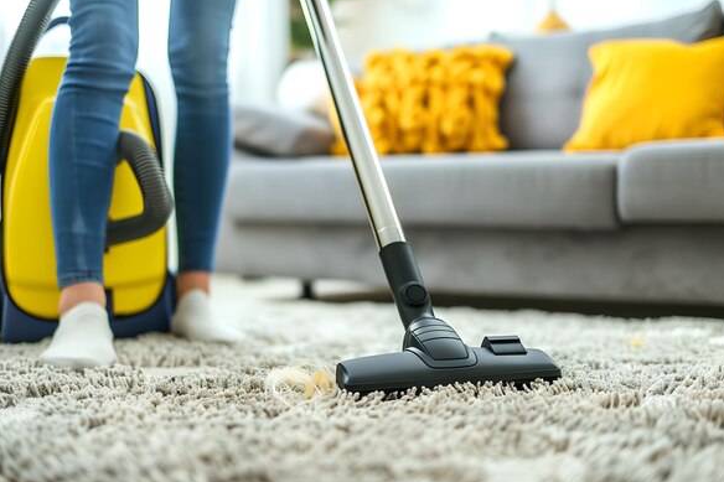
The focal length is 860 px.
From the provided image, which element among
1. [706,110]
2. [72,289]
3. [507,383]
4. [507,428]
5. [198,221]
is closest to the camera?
[507,428]

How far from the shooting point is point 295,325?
1.48 metres

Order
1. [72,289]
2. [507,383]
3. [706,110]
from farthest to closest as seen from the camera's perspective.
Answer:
[706,110], [72,289], [507,383]

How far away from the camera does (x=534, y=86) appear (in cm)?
216

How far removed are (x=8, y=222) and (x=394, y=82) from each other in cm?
118

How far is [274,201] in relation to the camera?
1914 mm

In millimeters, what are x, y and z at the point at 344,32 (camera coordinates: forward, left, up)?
(3904, 81, 944)

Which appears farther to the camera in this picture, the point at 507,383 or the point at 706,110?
the point at 706,110

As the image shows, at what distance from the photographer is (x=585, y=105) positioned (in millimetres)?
2025

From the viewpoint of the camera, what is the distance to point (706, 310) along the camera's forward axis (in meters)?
1.79

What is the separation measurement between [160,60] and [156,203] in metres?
1.73

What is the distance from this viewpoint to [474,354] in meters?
0.86

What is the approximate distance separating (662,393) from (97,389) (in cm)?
57

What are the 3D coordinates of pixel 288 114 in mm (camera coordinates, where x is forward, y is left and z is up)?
(2111, 181, 310)

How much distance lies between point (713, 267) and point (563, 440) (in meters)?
0.94

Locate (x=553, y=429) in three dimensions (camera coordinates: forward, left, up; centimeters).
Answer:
(70, -16, -15)

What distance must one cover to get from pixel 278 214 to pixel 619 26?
3.22ft

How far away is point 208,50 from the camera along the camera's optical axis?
125 cm

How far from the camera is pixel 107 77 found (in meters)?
1.09

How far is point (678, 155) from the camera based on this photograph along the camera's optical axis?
4.74 feet

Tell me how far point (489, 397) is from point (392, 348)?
0.40m

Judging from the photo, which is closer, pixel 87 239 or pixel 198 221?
pixel 87 239

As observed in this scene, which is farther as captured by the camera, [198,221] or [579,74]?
[579,74]
